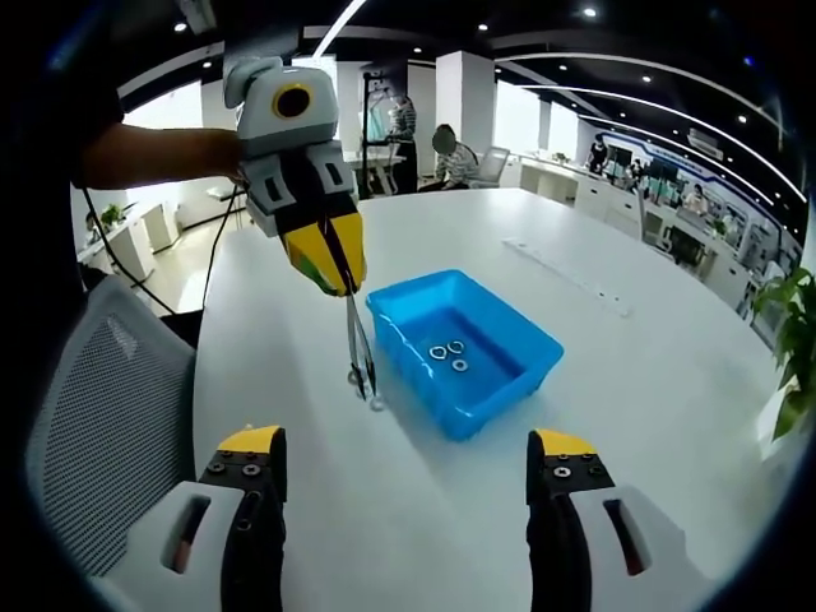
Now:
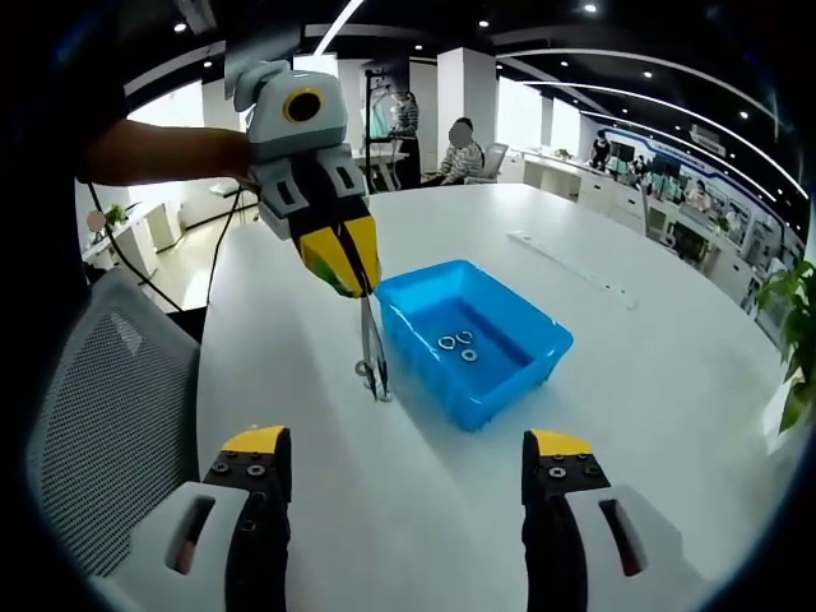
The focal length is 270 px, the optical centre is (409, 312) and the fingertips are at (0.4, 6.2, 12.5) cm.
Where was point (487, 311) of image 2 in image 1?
[480, 321]
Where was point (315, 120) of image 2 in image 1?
[304, 116]
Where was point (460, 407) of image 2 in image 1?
[450, 417]
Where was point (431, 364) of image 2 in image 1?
[422, 374]
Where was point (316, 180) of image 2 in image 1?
[305, 176]
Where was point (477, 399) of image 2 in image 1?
[467, 410]
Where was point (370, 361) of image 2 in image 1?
[358, 365]
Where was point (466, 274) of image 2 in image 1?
[458, 284]
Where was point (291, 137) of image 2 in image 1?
[280, 133]
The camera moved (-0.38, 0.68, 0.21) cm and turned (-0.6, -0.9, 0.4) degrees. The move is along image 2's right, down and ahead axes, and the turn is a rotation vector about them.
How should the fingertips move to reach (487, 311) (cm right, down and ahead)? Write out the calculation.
Match in image 1: (480, 321)
Lens distortion: small
Corrected for the turn = (480, 321) rotated by (0.6, 0.9, -0.4) degrees = (485, 318)
Parallax in y = 318 − 311 = 7 px, too small to triangulate
Depth by eye ≈ 29.6 cm
Right of the camera ≈ 8.8 cm
Down from the camera ≈ 0.0 cm
From the fingertips = (right, down, depth) − fingertips = (8.8, 0.0, 29.6) − (0.4, 6.2, 12.5) = (8.4, -6.2, 17.1) cm
Between the fingers? no
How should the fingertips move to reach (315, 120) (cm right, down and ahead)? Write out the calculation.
Match in image 1: (304, 116)
Lens distortion: too large to triangulate
Depth by eye ≈ 14.7 cm
Right of the camera ≈ -6.6 cm
Down from the camera ≈ -13.5 cm
From the fingertips = (right, down, depth) − fingertips = (-6.6, -13.5, 14.7) − (0.4, 6.2, 12.5) = (-7.0, -19.7, 2.2) cm
Between the fingers? no
